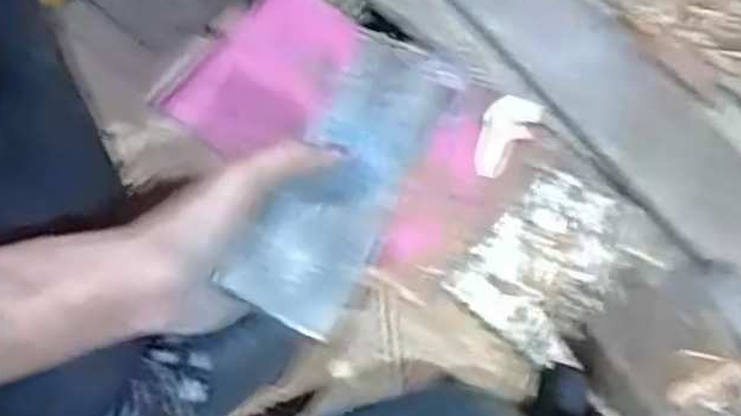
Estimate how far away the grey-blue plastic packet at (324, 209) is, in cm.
47.4
